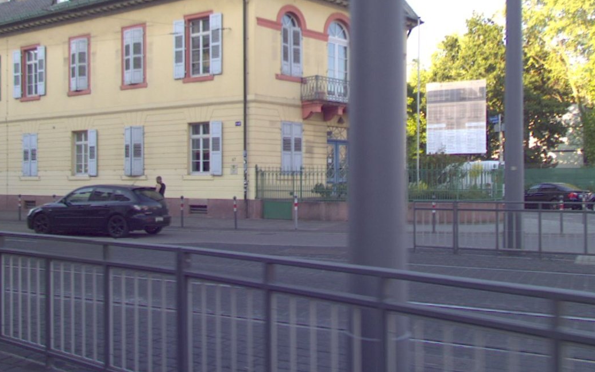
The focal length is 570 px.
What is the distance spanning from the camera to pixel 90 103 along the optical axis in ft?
83.3

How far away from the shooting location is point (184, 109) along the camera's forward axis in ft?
74.6

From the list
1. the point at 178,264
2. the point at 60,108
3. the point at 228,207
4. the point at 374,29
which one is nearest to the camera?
the point at 374,29

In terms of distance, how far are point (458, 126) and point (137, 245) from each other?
132 ft

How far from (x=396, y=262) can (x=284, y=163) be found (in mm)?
12605

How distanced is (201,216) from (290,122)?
4.98m

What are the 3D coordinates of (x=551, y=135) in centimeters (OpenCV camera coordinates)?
(2548, -499, 5802)

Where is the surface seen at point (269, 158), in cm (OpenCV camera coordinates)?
(-109, -100, 2159)

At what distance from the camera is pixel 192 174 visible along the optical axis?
22.8m

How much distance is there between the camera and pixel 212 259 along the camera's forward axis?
10.3 meters

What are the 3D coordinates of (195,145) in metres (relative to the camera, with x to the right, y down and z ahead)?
(-4.17, -1.62, 23.33)

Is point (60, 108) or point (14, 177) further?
point (14, 177)

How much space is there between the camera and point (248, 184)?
69.6 feet

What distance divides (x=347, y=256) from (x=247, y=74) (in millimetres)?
12246

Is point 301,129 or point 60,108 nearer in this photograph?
point 301,129

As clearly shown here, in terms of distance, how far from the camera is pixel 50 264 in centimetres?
966

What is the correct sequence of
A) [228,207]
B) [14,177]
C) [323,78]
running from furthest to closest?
[14,177]
[323,78]
[228,207]

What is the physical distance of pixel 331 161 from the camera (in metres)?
24.4

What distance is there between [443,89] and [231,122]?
3207 cm

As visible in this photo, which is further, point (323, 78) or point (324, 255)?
point (323, 78)

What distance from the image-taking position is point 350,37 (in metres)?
3.31

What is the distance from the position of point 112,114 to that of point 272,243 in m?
13.9

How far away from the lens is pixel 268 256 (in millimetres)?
10721
